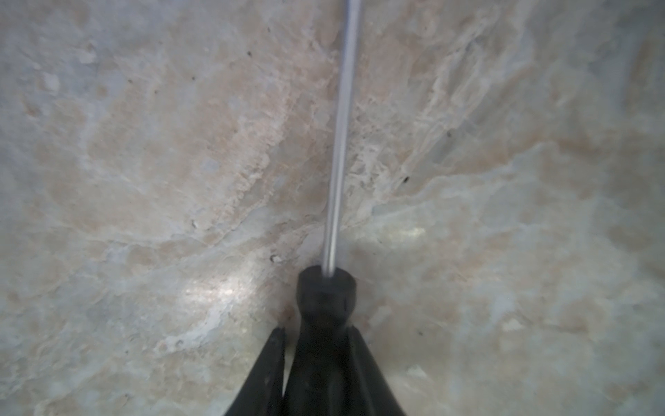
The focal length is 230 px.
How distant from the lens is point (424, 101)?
0.265ft

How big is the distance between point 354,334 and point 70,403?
0.132 meters

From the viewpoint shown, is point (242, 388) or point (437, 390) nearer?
point (242, 388)

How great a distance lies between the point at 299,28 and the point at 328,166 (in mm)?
44

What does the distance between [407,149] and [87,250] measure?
0.422ft

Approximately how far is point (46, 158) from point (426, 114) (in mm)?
140

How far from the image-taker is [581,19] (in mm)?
75

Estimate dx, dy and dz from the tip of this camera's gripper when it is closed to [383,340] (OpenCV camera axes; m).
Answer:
(0.025, 0.001, 0.001)

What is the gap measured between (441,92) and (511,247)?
6.0 centimetres

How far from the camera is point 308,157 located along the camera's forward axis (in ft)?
0.277

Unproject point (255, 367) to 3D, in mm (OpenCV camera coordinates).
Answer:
(-20, 46, 72)

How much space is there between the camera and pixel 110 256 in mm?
92

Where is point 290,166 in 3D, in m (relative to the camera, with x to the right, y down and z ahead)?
(-0.011, -0.014, 0.085)

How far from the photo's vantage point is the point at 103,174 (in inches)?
3.42

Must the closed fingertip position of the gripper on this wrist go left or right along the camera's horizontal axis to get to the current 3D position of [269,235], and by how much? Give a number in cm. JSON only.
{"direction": "left", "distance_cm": 2.1}

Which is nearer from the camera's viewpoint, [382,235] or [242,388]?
[242,388]

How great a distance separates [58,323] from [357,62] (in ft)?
0.508

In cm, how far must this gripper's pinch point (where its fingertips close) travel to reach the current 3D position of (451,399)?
6.0

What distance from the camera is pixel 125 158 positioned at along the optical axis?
3.37 inches

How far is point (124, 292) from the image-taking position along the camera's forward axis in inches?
3.71

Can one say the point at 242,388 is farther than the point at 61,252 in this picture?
No

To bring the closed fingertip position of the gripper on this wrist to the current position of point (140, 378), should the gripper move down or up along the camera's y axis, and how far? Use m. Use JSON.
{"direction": "down", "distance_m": 0.018}

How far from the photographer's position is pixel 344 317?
0.082 m

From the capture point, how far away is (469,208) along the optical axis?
0.283ft

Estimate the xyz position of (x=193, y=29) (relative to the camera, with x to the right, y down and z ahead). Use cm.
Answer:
(-4.3, -5.6, 7.8)
